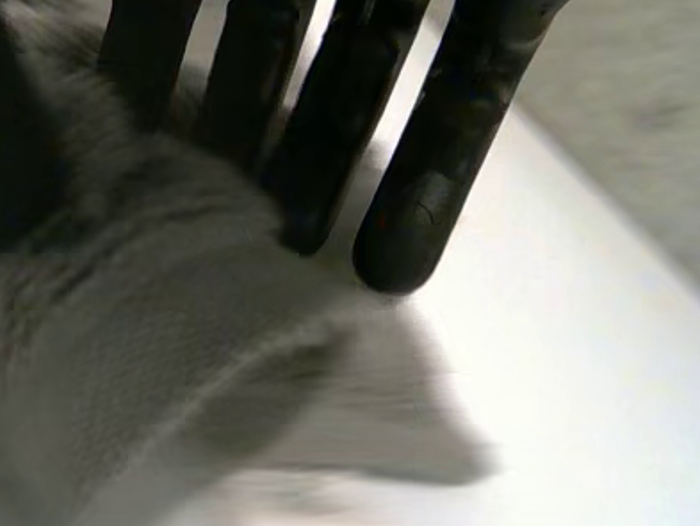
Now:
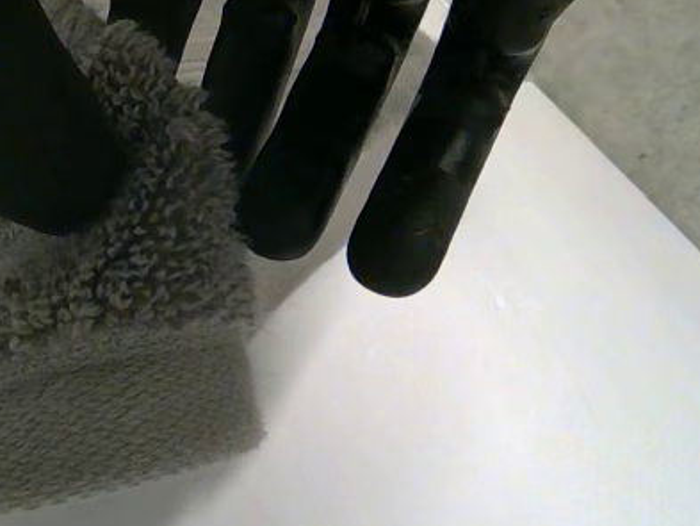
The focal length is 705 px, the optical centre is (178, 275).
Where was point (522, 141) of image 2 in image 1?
[665, 318]
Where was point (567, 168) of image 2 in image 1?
out of view
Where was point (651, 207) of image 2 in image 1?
out of view
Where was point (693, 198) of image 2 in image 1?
out of view
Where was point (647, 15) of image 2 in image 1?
out of view
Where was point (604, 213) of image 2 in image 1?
out of view
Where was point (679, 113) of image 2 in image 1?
out of view
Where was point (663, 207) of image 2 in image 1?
out of view
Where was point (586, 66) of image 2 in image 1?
out of view
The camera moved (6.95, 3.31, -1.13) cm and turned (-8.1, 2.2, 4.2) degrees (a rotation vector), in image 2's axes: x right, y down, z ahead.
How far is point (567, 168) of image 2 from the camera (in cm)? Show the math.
Same point in image 1: out of view, so can't triangulate
Depth ≈ 51.7 cm
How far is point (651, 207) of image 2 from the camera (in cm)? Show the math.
Same point in image 1: out of view, so can't triangulate
Depth ≈ 54.8 cm
